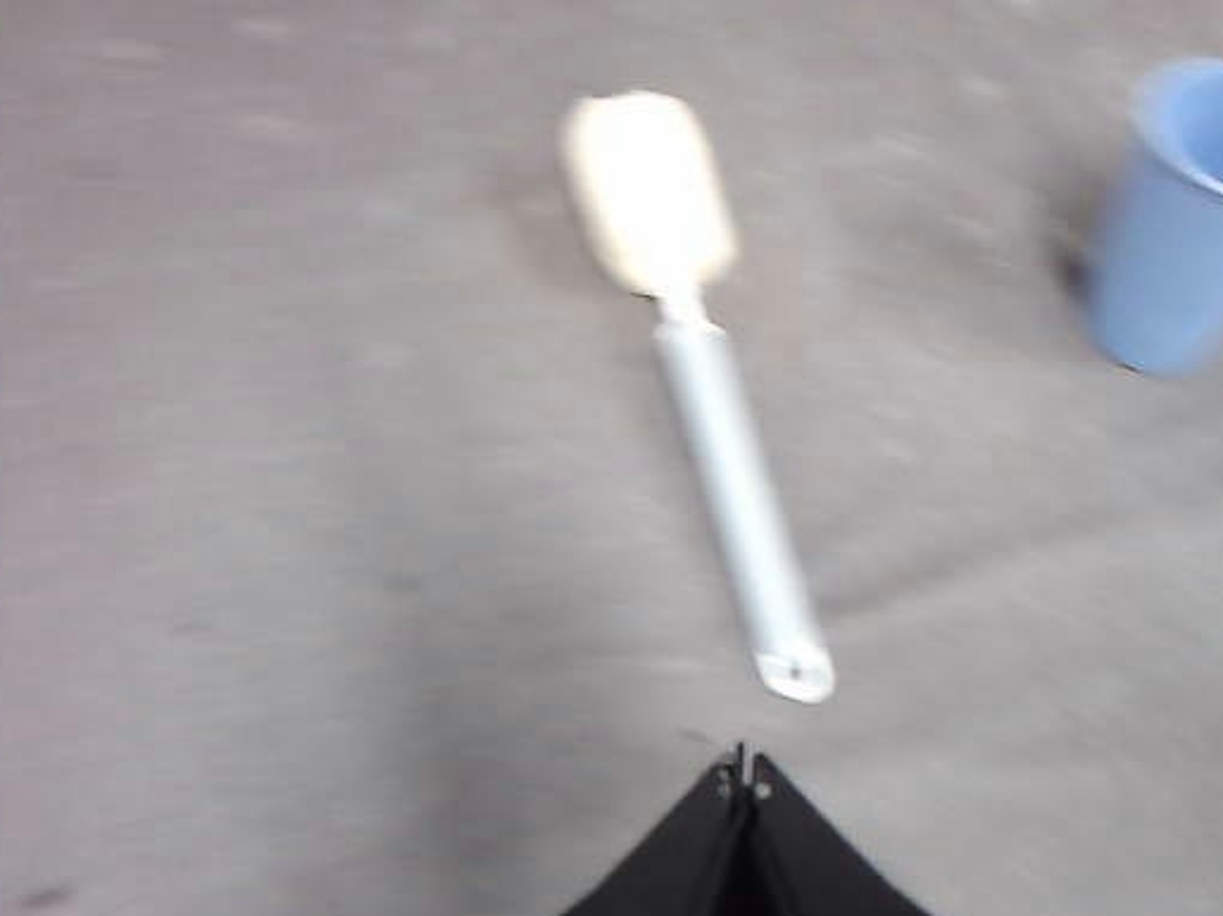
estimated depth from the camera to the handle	39 cm
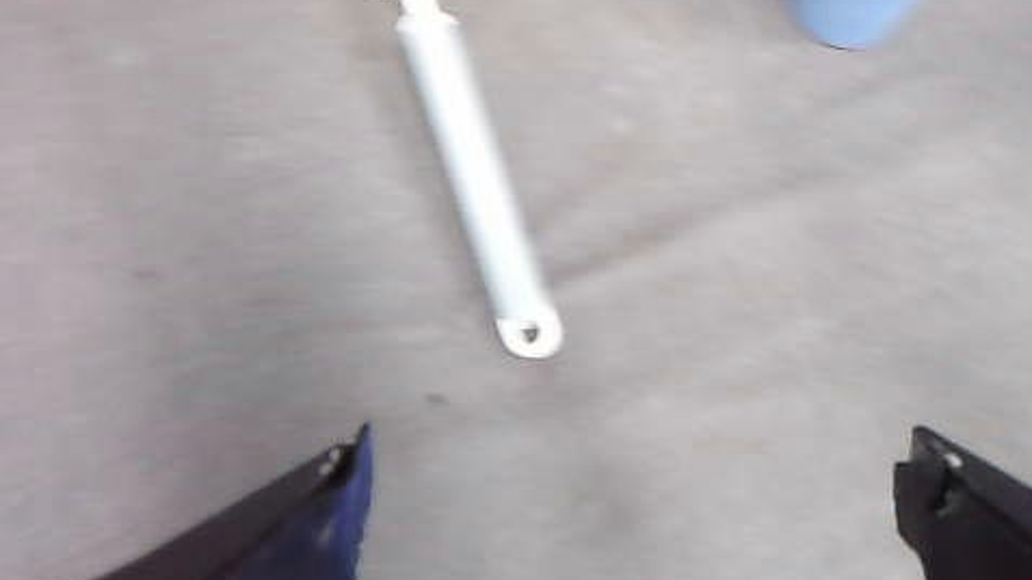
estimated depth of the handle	39 cm
